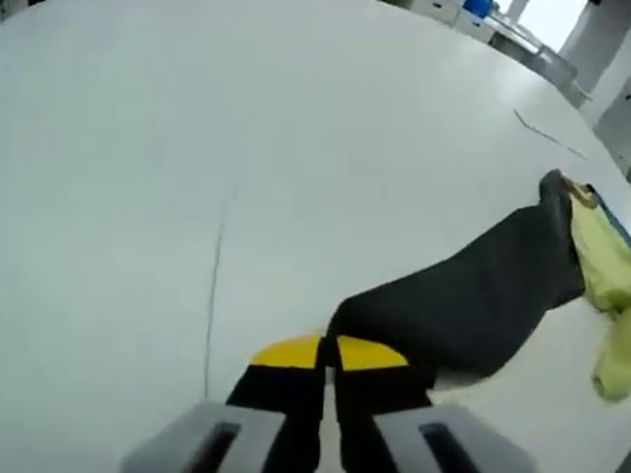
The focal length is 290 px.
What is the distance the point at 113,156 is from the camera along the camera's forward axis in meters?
0.181

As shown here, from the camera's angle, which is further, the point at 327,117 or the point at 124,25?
the point at 124,25

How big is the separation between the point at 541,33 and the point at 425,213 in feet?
21.146

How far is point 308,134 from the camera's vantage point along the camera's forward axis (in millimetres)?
234

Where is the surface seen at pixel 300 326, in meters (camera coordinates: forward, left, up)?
(0.153, 0.008, -0.049)

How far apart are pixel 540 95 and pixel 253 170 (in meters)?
0.880

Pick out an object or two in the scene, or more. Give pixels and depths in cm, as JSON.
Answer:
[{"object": "white table", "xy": [147, 167], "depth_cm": 18.3}]

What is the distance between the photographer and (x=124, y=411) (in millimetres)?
105

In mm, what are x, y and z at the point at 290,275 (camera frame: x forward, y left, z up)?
(167, 14, -22)

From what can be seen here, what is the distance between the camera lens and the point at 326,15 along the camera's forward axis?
1.462ft

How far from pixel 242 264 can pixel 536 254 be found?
0.246 metres

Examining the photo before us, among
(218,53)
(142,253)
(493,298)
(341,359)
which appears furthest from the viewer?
(218,53)

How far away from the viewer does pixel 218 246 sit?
6.55 inches

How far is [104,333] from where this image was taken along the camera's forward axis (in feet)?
0.402

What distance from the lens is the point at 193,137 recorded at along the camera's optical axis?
207 mm

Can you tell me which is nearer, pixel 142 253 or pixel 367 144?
pixel 142 253

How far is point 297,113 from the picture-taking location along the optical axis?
247mm

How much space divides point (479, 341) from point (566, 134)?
0.669m
